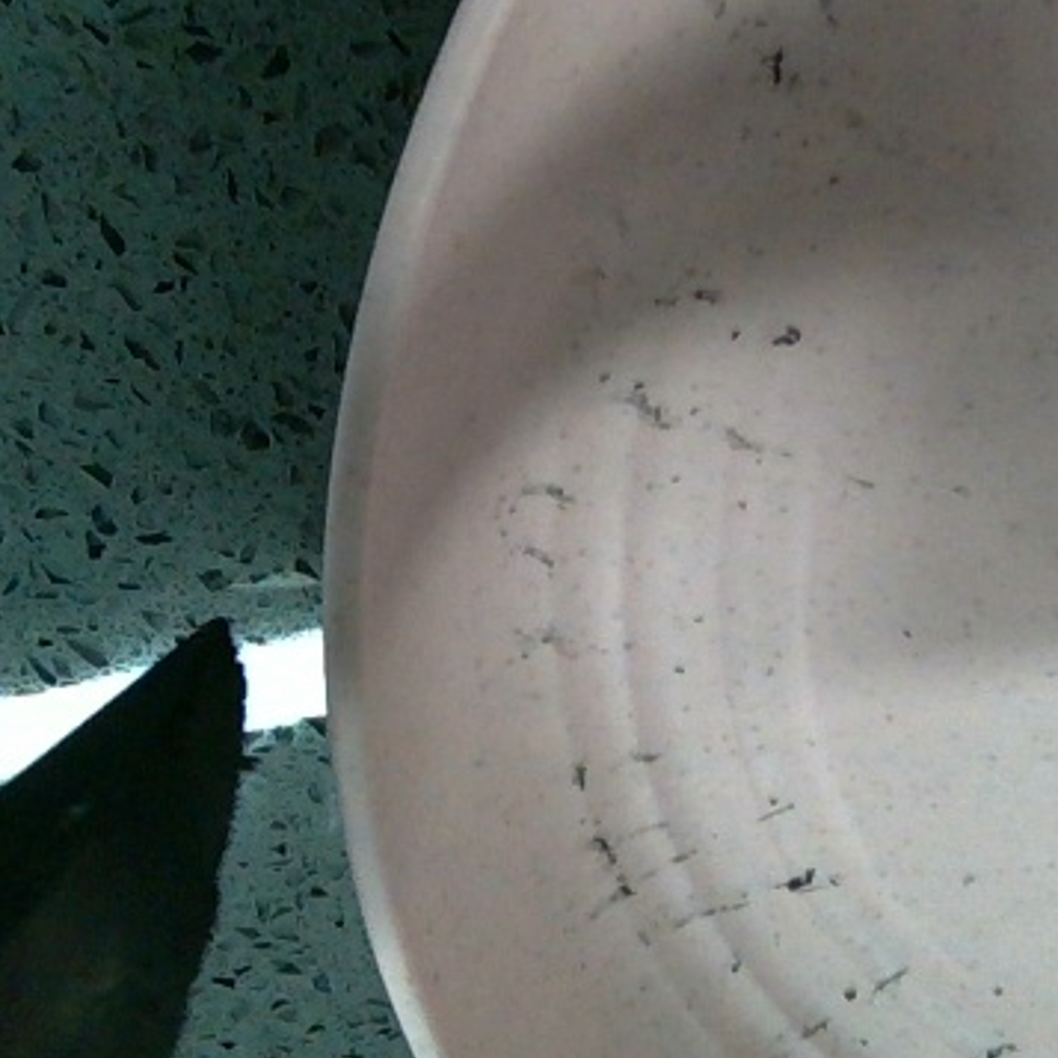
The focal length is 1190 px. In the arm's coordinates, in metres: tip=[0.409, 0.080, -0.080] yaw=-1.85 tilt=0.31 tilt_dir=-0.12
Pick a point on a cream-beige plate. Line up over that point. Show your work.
Cream-beige plate: pixel (961, 238)
Going straight down, the gripper lands at: (688, 621)
Gap right in the image ~ 0.022 m
Gap up in the image ~ 0.035 m
Image right, in the arm's axes = (cos(yaw), sin(yaw)) = (cos(-1.85), sin(-1.85)) = (-0.276, -0.961)
Image up, in the arm's axes = (-sin(yaw), cos(yaw)) = (0.961, -0.276)
Move = gap right * image right + gap up * image up = 0.022 * (-0.276, -0.961) + 0.035 * (0.961, -0.276) = (0.028, -0.031) m
Target = tip + move = (0.409, 0.080) + (0.028, -0.031) = (0.437, 0.049) m
Distance to move = sqrt(0.028**2 + (-0.031)**2) = 0.042 m
Lined up before the move (within 0.02 m)? 0.042 >= 0.02, so no
